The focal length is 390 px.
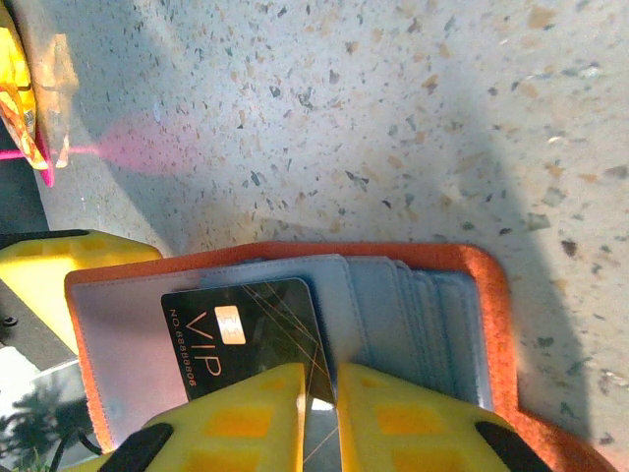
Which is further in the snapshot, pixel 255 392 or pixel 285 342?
pixel 285 342

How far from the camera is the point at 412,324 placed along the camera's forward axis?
75mm

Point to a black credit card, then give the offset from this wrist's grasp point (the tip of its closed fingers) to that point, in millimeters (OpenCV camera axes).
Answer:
(251,333), offset (-18, -10, 7)

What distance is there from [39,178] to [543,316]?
0.568 metres

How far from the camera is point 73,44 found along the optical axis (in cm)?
22.5

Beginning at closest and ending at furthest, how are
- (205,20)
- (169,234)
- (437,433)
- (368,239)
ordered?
(437,433)
(368,239)
(205,20)
(169,234)

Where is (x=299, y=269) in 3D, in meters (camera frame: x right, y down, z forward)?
(-0.004, 0.007, 0.089)

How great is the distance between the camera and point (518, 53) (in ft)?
0.182

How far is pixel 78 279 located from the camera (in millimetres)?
129

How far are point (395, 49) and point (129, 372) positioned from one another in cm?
12.4

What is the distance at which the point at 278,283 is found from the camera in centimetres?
9.1

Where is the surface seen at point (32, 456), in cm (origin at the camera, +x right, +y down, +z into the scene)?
(-44.3, 33.9, 59.7)

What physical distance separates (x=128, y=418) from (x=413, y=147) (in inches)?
5.08

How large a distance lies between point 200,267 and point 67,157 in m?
0.281

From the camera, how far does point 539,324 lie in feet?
0.205

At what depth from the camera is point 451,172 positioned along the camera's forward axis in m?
0.068

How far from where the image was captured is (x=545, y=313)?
61 millimetres

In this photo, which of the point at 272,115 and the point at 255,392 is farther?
the point at 272,115
